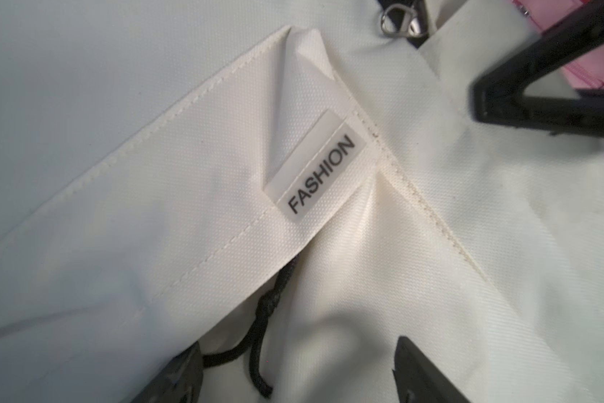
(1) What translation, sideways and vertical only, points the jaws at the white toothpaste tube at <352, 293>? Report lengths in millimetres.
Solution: not found
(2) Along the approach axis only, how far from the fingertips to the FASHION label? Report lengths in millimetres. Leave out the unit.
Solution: 21
